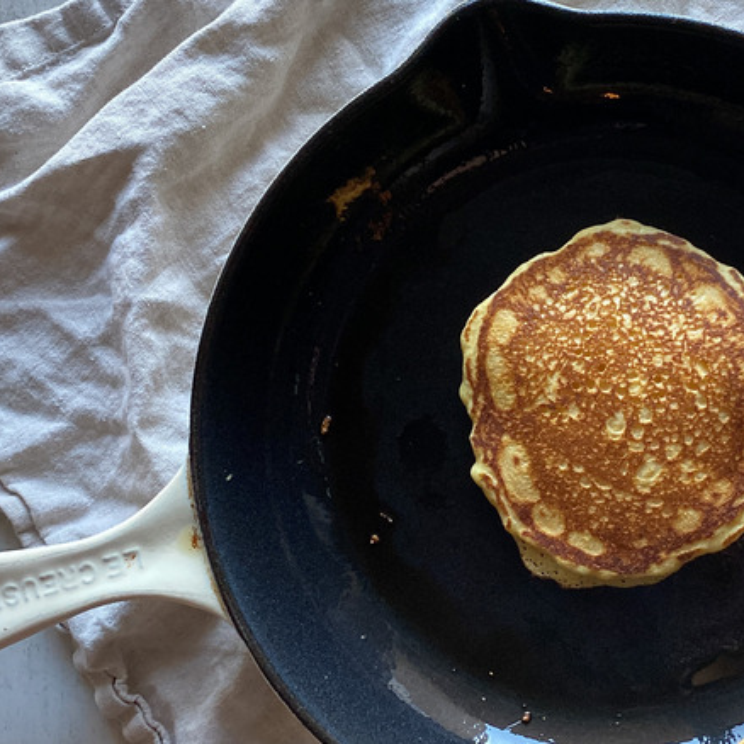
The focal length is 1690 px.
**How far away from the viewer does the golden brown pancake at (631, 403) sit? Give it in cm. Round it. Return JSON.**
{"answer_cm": 56}

